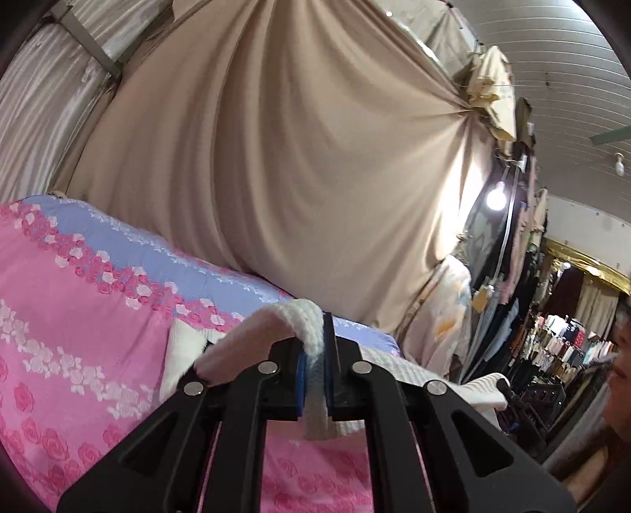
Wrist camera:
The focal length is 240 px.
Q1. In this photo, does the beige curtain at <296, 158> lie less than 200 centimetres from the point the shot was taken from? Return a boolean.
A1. true

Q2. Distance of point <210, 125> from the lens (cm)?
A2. 61.3 centimetres

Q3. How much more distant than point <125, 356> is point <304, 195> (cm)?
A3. 48.4 centimetres

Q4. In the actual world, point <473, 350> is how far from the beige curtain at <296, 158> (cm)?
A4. 115.2 centimetres

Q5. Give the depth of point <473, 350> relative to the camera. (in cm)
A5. 93.6 centimetres

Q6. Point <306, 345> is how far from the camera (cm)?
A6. 10.0 centimetres

